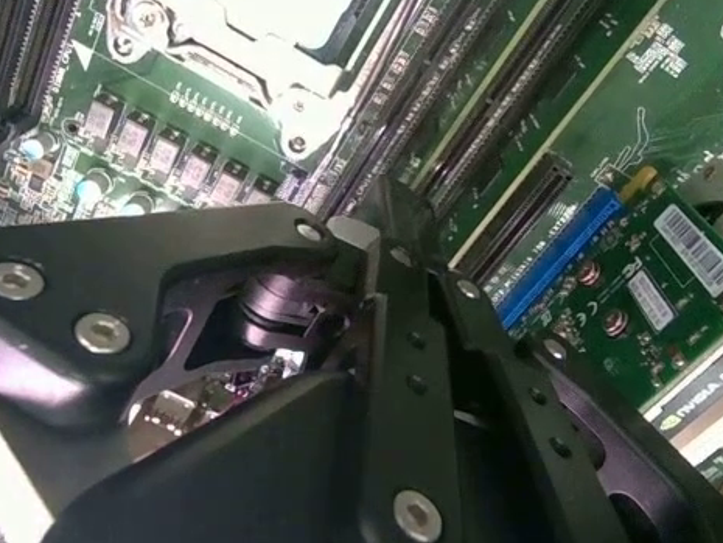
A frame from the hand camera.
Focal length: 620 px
Q1. Range to the spot at pixel x=596, y=238 (cm)? No need to be exact. Reply in plain English.
A1. The camera is separated from the spot at pixel x=596, y=238 by 18 centimetres.

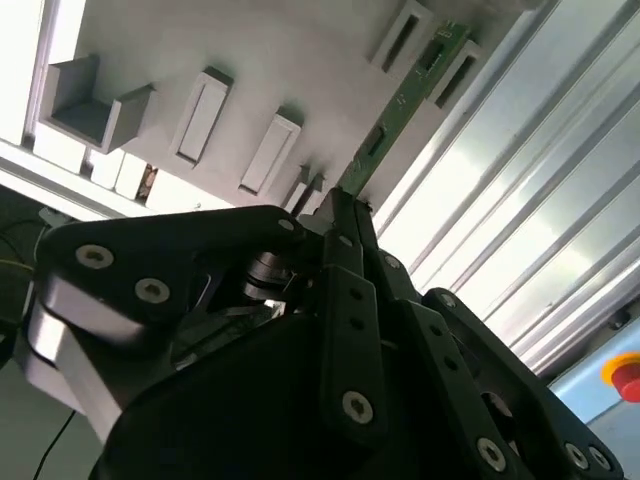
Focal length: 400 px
Q2. Range to the spot at pixel x=579, y=150 (cm)? No need to be exact. Reply in plain English.
A2. The camera is separated from the spot at pixel x=579, y=150 by 25 centimetres.

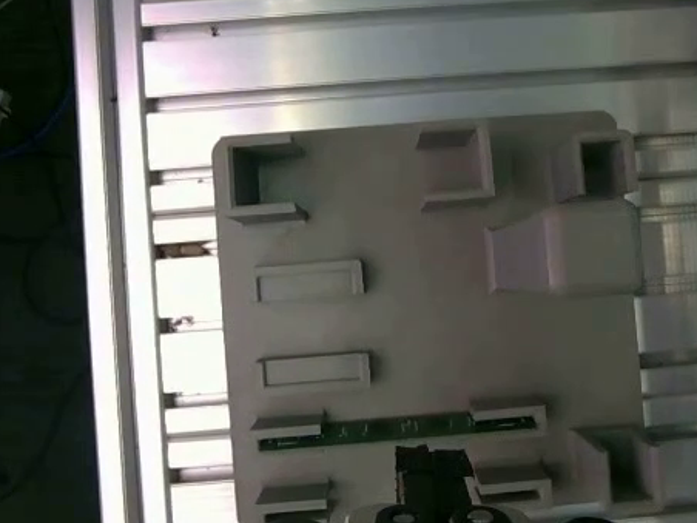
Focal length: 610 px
Q3. Range to the spot at pixel x=215, y=51 (cm)? No need to be exact. Reply in plain English.
A3. The camera is separated from the spot at pixel x=215, y=51 by 34 centimetres.

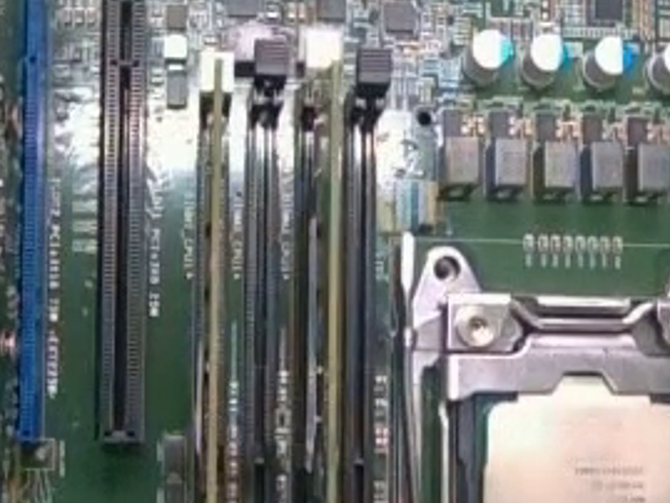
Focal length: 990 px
Q4. Range to the spot at pixel x=339, y=419 (cm)? No need to be exact. Reply in plain English.
A4. The camera is separated from the spot at pixel x=339, y=419 by 20 centimetres.

